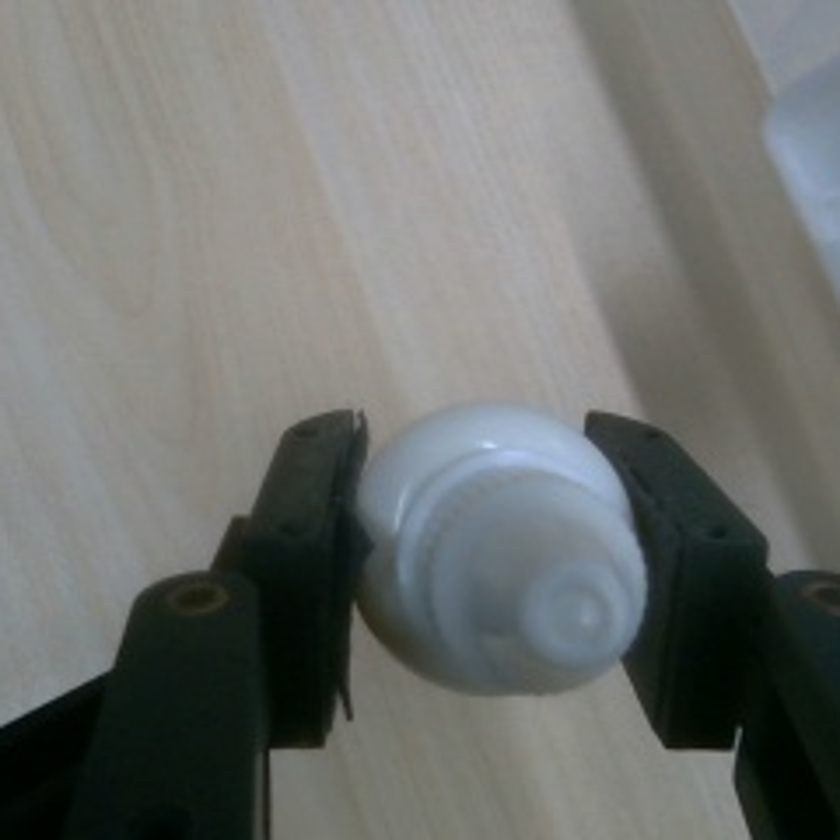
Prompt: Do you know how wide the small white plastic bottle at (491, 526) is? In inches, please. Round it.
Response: ~1 in.

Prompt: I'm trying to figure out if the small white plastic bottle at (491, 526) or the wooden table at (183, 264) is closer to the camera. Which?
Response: The small white plastic bottle.

